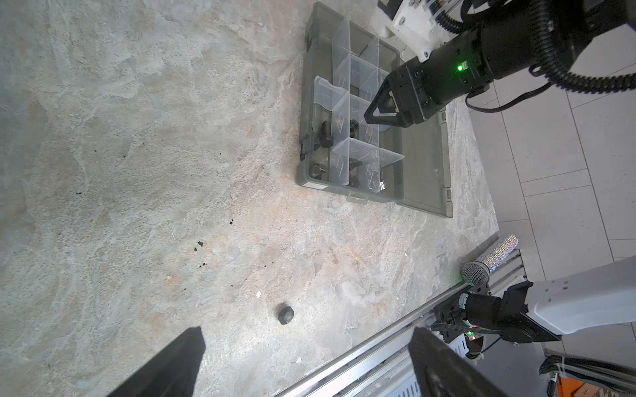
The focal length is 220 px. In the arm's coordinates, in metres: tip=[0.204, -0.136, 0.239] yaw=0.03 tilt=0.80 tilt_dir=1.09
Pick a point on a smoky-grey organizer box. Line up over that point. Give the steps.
Smoky-grey organizer box: at (302, 172)
Going straight down, the gripper lands at: (227, 286)
Error right in the picture ≈ 0.095 m
Error up in the picture ≈ 0.154 m
Picture right, in the arm's axes = (cos(yaw), sin(yaw)) = (cos(0.03), sin(0.03)) = (1.000, 0.030)
Picture up, in the arm's axes = (-sin(yaw), cos(yaw)) = (-0.030, 1.000)
Move = error right · picture right + error up · picture up = 0.095 · (1.000, 0.030) + 0.154 · (-0.030, 1.000) = (0.090, 0.157) m
Goal = tip + move = (0.204, -0.136) + (0.090, 0.157) = (0.294, 0.021) m
Distance to move = √(0.090² + 0.157²) = 0.181 m
Lined up before the move (within 0.02 m)? 0.181 ≥ 0.02, so no
